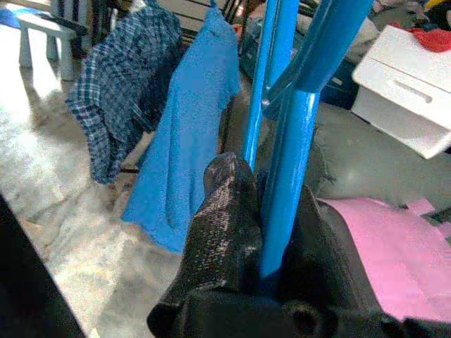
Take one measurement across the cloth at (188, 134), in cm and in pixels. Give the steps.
True span: about 51.4 cm
Opposite edges: (152, 236), (228, 25)
Span in pixels = sqrt((228 - 152)^2 + (236 - 25)^2) = 224 px
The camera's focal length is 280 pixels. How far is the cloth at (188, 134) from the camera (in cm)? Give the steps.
Depth = focal length * true span / span in pixels = 280 * 51.4 / 224 = 64.2 cm
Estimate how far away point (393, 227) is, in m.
0.713
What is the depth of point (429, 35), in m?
0.789
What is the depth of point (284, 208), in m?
0.060
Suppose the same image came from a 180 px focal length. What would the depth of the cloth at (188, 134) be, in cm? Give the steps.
Depth = focal length * true span / span in pixels = 180 * 51.4 / 224 = 41.3 cm
